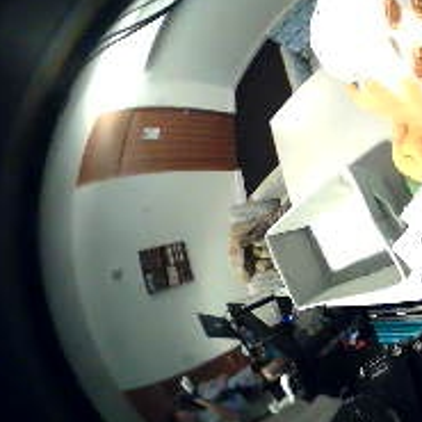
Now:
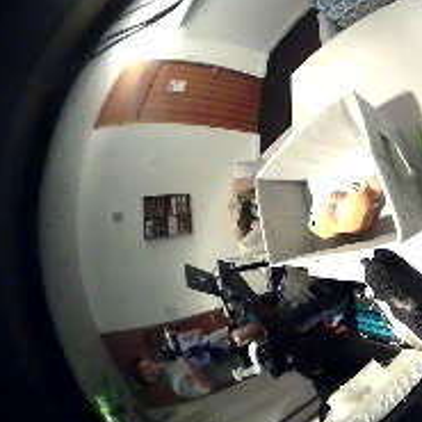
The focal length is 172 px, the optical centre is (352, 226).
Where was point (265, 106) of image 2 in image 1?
[241, 140]
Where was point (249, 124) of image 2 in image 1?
[228, 161]
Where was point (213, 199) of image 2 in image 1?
[208, 243]
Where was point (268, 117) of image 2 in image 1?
[245, 151]
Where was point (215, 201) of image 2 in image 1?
[210, 245]
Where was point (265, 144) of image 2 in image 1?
[249, 181]
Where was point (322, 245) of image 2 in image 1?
[335, 279]
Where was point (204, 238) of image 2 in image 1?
[206, 283]
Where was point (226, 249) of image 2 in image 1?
[233, 292]
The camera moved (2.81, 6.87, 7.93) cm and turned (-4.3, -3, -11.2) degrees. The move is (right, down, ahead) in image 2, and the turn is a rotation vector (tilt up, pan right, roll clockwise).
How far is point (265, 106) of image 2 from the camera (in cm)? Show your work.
Same point in image 1: (241, 140)
Lens distortion: too large to triangulate
Depth by eye ~ 235.7 cm
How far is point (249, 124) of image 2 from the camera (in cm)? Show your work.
Same point in image 1: (228, 161)
Lens distortion: too large to triangulate
Depth by eye ~ 237.9 cm
